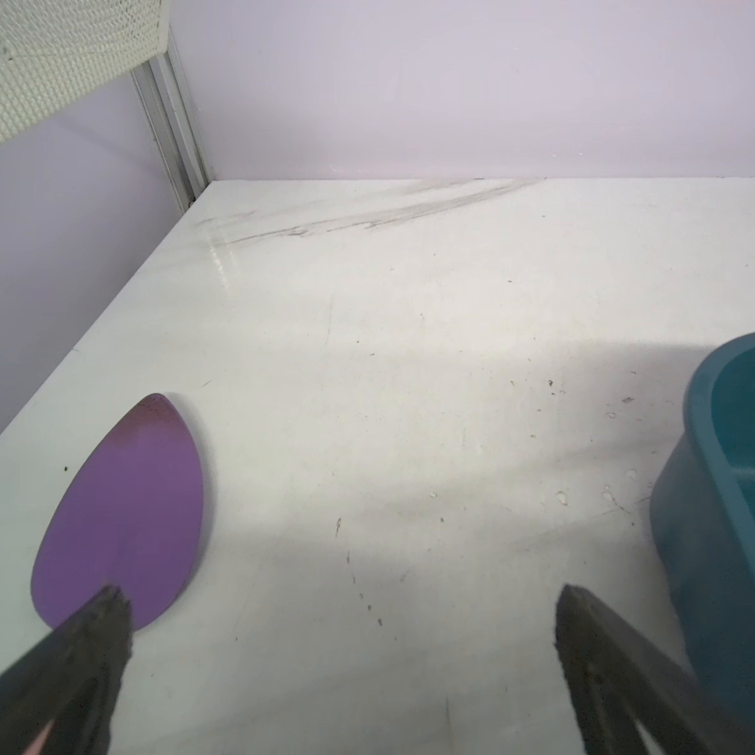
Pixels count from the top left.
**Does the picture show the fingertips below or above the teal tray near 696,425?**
Below.

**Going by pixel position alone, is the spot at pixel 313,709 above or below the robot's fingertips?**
Below.

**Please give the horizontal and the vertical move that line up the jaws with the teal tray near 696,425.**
Right by 10cm, up by 2cm.

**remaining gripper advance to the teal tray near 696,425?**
4cm.

